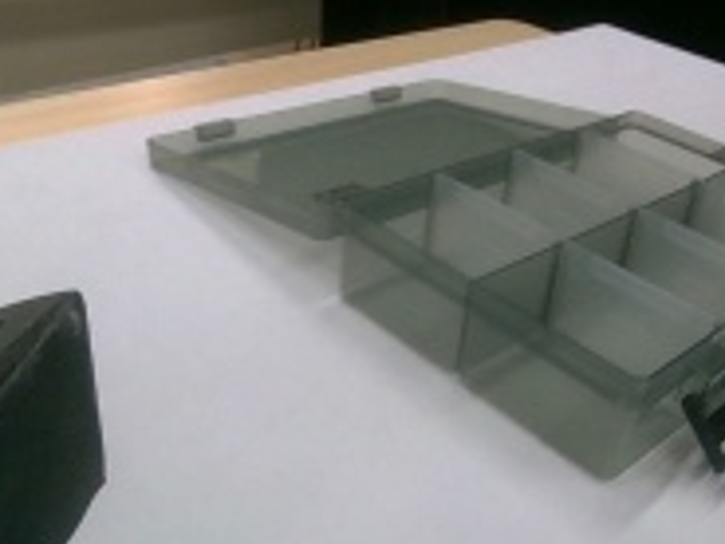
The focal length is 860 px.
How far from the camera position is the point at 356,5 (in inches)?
60.05

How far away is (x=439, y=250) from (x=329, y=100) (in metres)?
0.174

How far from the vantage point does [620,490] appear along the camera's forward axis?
0.252m

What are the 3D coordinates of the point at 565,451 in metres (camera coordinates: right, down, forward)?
(0.063, 0.055, 0.261)

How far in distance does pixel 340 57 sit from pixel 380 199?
359 mm

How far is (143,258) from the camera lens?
34.1cm

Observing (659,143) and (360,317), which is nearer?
(360,317)

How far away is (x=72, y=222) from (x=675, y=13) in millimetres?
1079

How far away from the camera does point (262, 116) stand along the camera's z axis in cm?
44.8

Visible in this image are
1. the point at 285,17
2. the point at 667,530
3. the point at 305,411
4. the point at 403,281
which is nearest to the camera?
the point at 667,530

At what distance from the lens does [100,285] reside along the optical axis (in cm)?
32.3

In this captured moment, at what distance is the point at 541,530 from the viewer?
237mm

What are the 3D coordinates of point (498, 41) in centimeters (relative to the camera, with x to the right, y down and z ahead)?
(11.7, -19.7, 72.7)

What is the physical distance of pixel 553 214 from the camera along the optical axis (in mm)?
356

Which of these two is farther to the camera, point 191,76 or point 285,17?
point 285,17

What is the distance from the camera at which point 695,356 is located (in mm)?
247

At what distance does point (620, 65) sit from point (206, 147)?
1.141ft

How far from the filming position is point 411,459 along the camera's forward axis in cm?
25.8

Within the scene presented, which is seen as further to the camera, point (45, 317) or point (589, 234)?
point (589, 234)

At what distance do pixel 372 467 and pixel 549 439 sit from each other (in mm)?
57

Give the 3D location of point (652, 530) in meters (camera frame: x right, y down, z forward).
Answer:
(0.083, 0.074, 0.240)

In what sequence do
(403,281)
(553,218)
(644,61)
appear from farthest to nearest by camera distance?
(644,61), (553,218), (403,281)

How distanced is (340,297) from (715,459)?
0.146 m
